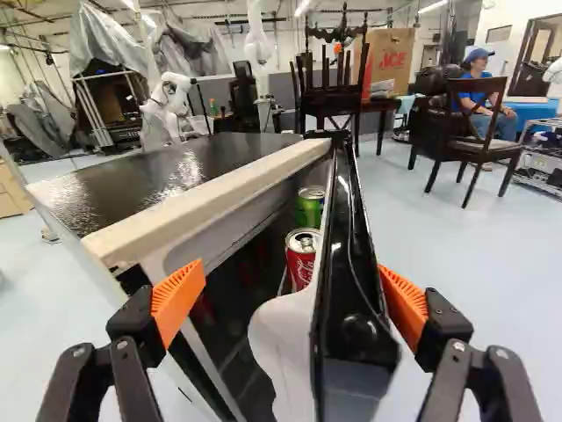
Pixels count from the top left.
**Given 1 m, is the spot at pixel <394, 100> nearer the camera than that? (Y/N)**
N

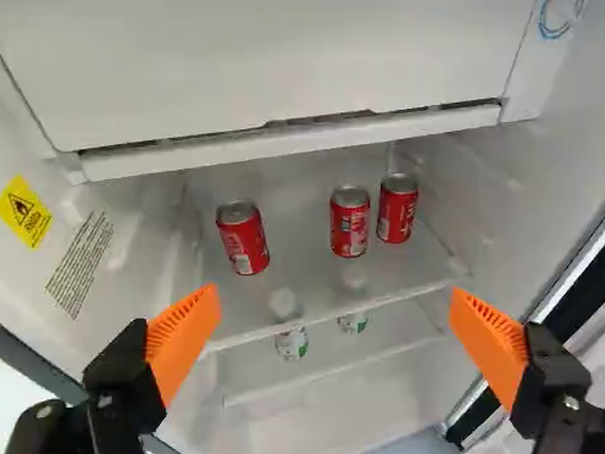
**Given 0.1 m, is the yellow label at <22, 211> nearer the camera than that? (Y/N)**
N

